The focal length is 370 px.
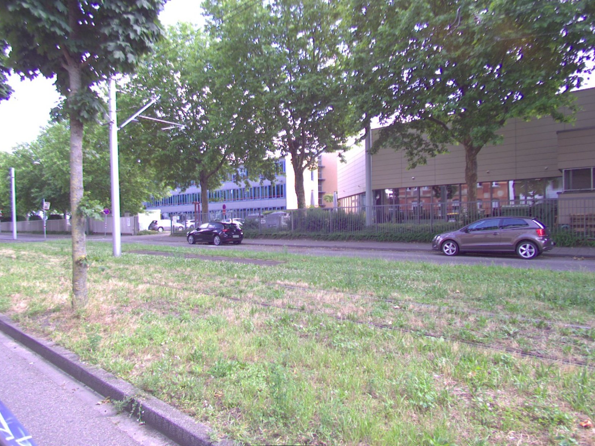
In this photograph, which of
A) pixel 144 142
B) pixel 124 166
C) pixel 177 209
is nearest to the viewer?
pixel 144 142

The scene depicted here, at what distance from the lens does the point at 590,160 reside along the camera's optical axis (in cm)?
1745

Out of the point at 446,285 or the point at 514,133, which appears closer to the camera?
the point at 446,285

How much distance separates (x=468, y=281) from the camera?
769 cm

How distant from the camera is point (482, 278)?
26.5 ft

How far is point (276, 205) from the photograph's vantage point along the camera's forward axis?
5440 cm

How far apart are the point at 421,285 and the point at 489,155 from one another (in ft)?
66.3

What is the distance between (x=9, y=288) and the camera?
26.0 feet

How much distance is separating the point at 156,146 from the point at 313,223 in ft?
48.9

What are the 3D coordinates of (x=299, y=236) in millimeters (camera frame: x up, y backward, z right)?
(-846, -24168, 148)

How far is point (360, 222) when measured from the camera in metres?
22.5

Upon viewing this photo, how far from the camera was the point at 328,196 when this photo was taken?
50595 mm

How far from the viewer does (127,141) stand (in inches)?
1192

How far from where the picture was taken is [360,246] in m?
18.8

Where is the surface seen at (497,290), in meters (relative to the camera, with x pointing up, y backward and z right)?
(-1.12, -6.49, 3.43)

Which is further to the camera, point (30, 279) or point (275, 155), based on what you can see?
point (275, 155)

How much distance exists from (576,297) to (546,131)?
20.5m

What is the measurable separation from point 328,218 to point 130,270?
1488 cm

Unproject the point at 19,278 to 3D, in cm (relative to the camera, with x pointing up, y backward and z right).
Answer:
(-142, -963, -736)

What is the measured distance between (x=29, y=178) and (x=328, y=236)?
4158cm

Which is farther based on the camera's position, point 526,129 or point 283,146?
point 283,146

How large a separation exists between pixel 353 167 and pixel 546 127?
51.2 ft

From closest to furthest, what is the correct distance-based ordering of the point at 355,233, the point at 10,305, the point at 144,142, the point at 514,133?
the point at 10,305 → the point at 355,233 → the point at 514,133 → the point at 144,142
